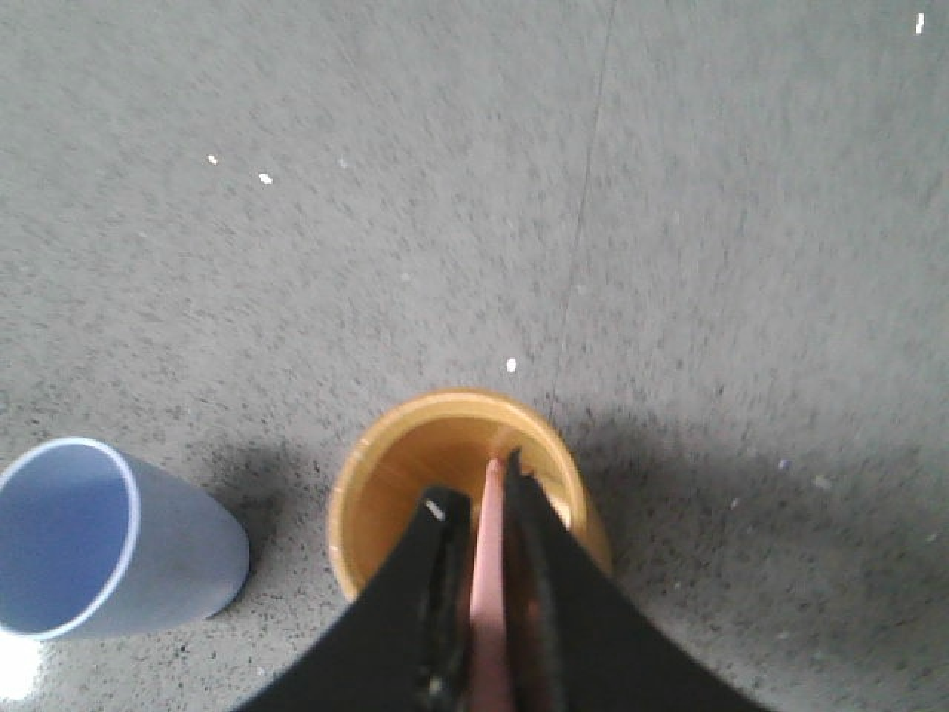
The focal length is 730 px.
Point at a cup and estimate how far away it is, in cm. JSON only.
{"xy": [140, 577], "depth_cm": 28.1}
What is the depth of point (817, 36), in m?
0.409
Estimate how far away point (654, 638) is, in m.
0.073
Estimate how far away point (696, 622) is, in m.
0.312
